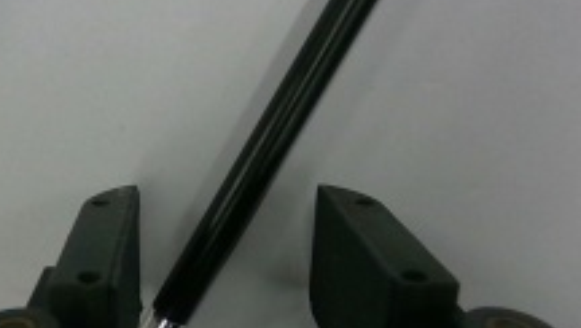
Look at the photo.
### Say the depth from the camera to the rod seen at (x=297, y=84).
4.3 inches

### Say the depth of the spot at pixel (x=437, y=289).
2.7 inches

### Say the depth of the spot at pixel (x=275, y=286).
4.5 inches

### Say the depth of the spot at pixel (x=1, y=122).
4.0 inches

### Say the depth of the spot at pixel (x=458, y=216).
4.6 inches

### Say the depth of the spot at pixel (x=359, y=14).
4.3 inches

